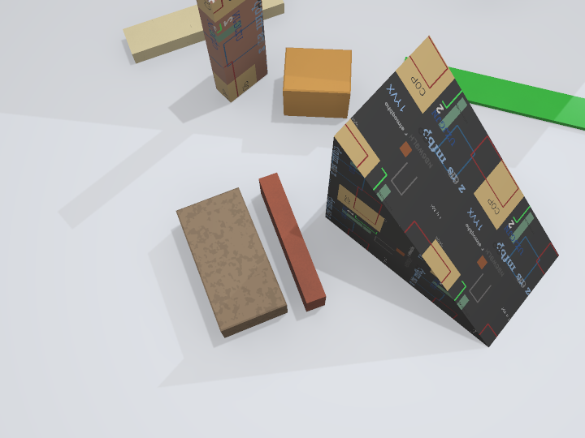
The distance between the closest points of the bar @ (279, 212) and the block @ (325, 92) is 5 cm.
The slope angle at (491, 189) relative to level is 41 deg.
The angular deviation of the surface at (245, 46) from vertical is 0 deg.
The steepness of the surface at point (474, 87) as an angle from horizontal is 0 deg.
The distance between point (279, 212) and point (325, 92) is 8 cm.
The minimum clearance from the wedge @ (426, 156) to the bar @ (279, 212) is 2 cm.
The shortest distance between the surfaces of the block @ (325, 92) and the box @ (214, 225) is 7 cm.
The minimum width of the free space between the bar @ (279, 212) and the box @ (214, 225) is 1 cm.
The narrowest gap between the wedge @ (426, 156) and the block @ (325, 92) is 3 cm.
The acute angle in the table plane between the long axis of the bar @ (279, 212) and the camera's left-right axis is 70 deg.
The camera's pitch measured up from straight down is 20 deg.
